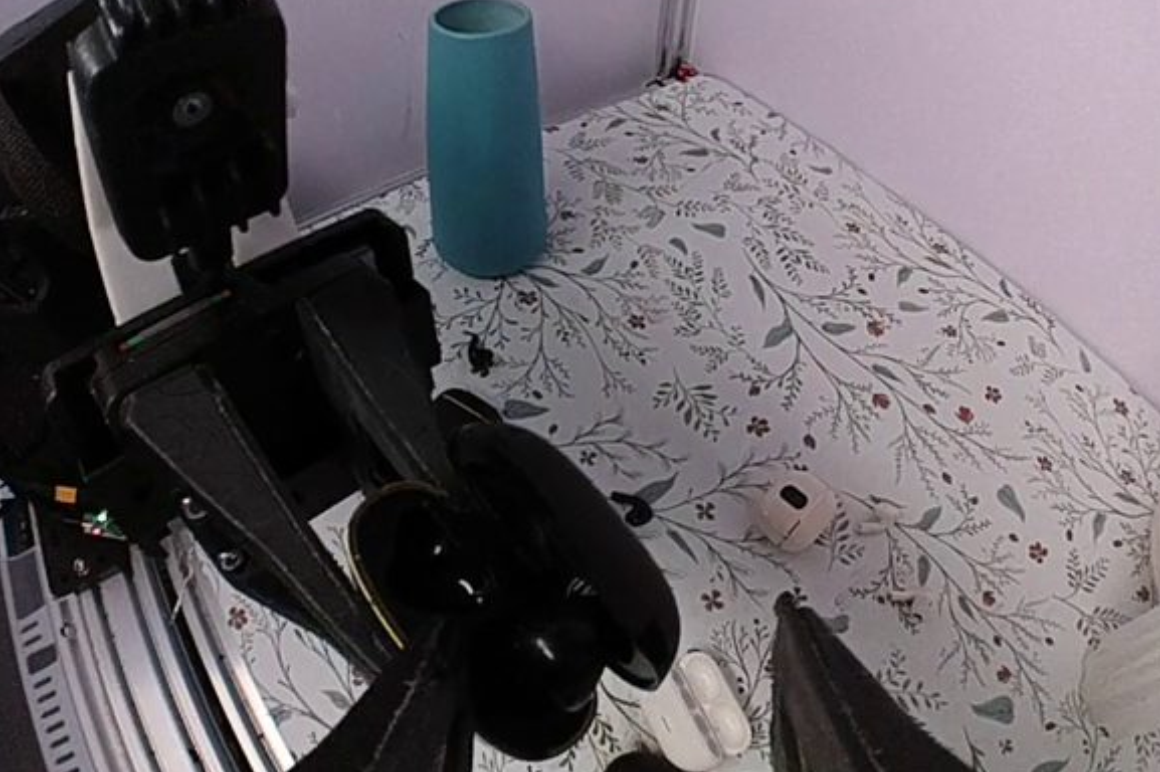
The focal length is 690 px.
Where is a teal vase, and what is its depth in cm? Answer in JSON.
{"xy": [483, 87], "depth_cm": 44.2}
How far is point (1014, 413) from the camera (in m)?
0.491
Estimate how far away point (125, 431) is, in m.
0.114
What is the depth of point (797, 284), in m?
0.577
